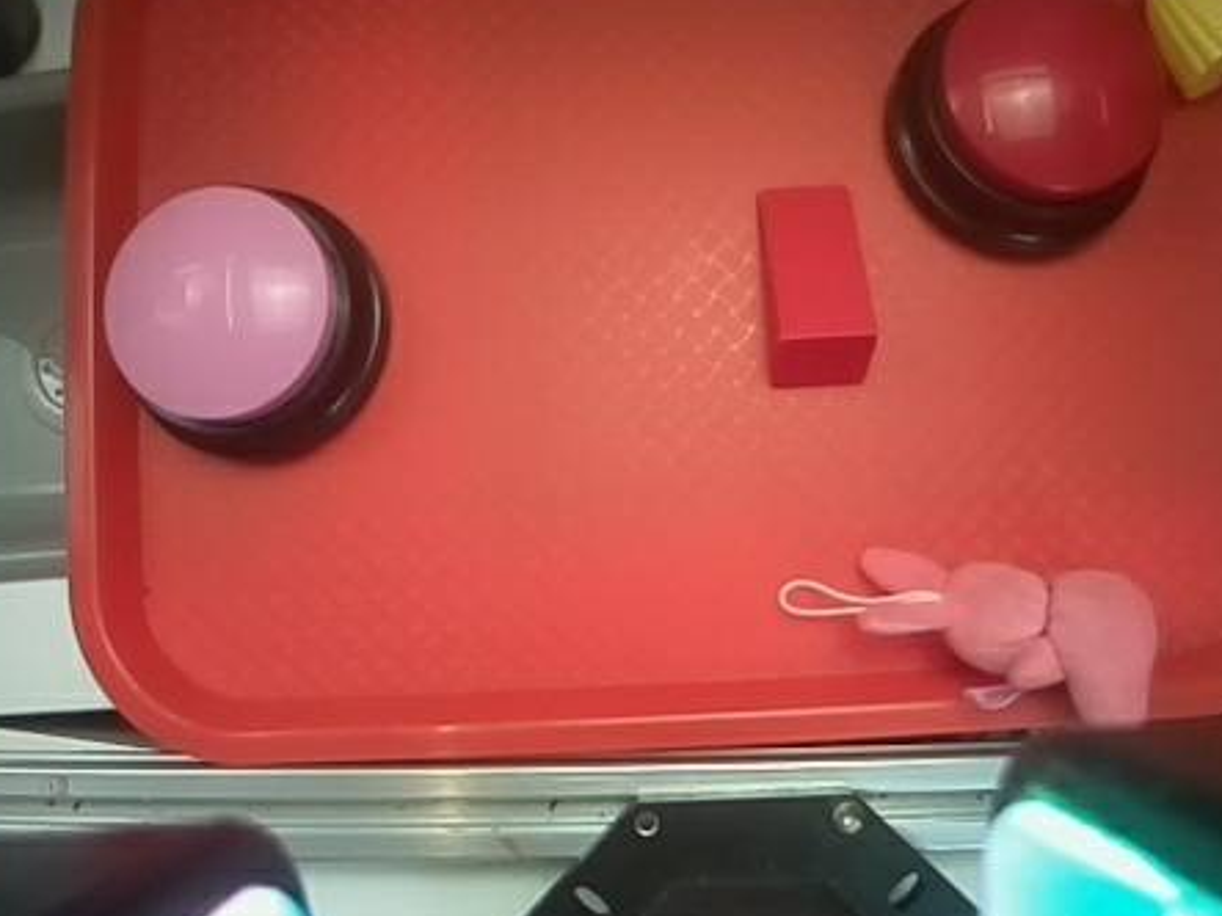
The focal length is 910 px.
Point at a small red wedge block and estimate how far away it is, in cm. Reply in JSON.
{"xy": [812, 285], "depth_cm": 27.8}
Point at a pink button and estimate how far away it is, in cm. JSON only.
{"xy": [235, 313], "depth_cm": 26.0}
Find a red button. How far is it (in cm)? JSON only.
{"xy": [1033, 106], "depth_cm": 26.8}
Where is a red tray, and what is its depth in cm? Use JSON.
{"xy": [519, 569], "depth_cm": 29.1}
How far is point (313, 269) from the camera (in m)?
0.265
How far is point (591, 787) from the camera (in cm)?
28.4
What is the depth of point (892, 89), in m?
0.296
